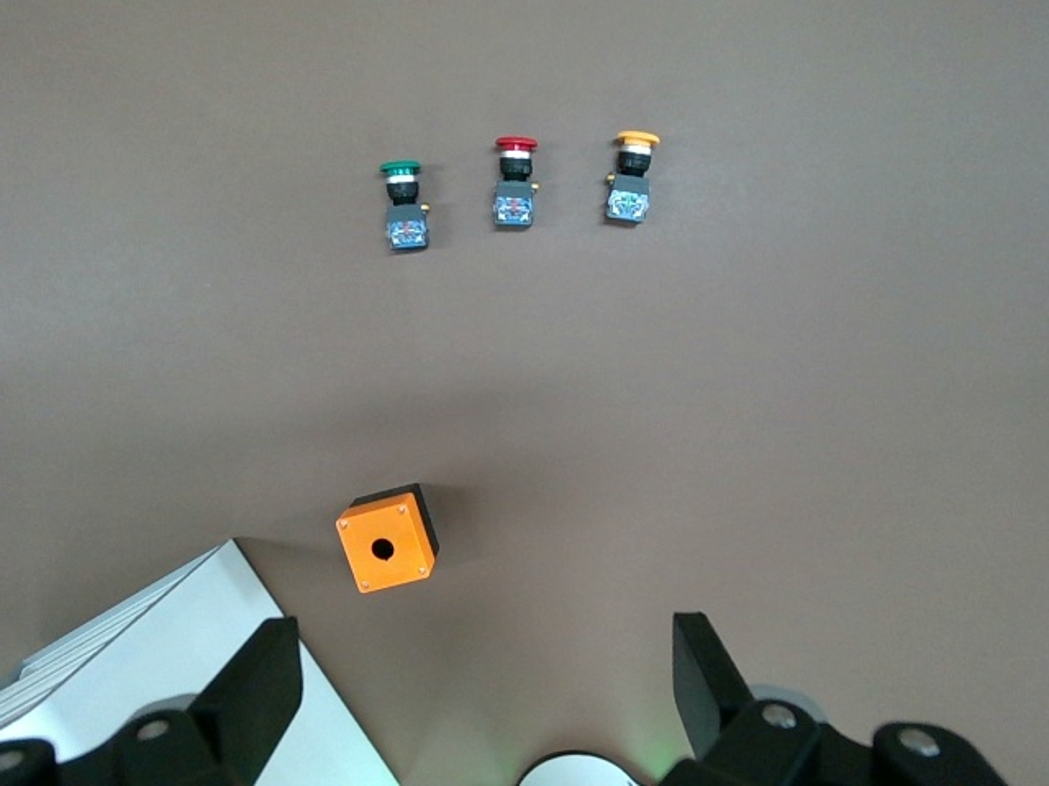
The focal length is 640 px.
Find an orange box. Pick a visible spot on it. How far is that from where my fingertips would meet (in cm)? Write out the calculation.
Where the fingertips would meet: at (486, 626), depth ≈ 16.4 cm
Orange box: at (387, 536), depth ≈ 59.8 cm
Ahead = object depth - fingertip depth = 59.8 - 16.4 = 43.4 cm
Right of the fingertips ≈ -12.2 cm
Down from the fingertips ≈ 7.3 cm
Total distance = sqrt(ahead^2 + right^2 + down^2) = sqrt(43.4^2 + (-12.2)^2 + 7.3^2) = 45.7 cm
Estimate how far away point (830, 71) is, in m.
0.572
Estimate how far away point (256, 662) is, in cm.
12.7
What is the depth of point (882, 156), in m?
0.585
